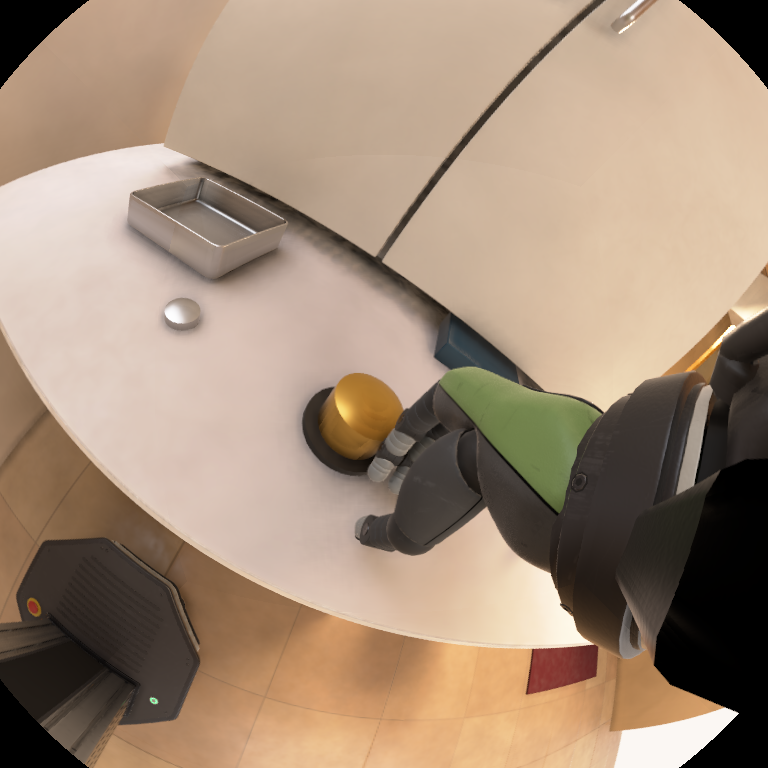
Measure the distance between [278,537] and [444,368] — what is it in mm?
281

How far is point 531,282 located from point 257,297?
0.327m

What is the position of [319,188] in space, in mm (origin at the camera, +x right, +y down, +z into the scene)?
(-85, -258, 319)

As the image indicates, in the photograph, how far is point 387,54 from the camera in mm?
184

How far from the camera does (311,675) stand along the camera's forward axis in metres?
0.610

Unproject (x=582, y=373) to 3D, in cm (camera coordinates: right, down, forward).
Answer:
(31.1, -1.6, 38.4)

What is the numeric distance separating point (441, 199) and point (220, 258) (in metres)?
0.255

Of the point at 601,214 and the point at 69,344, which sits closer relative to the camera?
the point at 69,344

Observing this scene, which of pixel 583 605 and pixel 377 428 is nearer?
pixel 583 605

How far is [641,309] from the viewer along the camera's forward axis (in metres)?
0.293

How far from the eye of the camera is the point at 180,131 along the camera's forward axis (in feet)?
0.882

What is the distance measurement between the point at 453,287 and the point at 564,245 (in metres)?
0.161

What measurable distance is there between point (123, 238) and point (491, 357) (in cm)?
49.6

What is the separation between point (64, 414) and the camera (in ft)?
0.338

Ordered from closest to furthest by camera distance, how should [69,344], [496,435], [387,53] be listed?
[496,435] < [69,344] < [387,53]

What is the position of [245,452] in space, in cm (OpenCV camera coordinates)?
(-9.0, 4.4, 17.1)

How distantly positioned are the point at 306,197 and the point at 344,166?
6.9 centimetres

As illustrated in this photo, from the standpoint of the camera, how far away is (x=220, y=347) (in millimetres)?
206

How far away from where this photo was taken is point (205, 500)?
0.138 m

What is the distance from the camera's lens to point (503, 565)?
22.1cm

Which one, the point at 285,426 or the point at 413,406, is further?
the point at 285,426

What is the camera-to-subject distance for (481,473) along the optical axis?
74mm

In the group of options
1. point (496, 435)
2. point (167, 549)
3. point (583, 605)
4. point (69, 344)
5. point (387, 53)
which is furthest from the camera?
point (167, 549)
